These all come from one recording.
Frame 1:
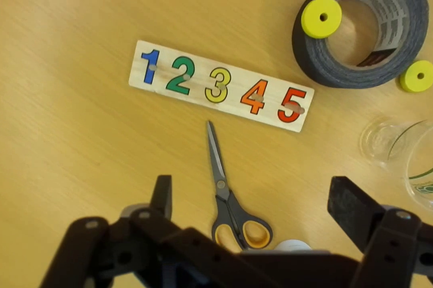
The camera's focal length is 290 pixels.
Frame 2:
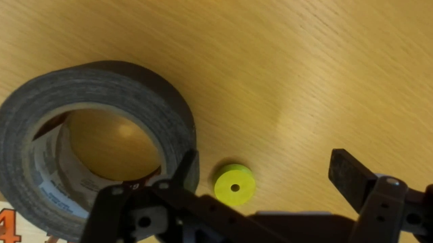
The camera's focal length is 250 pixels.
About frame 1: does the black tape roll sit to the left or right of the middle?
right
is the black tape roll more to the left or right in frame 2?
left
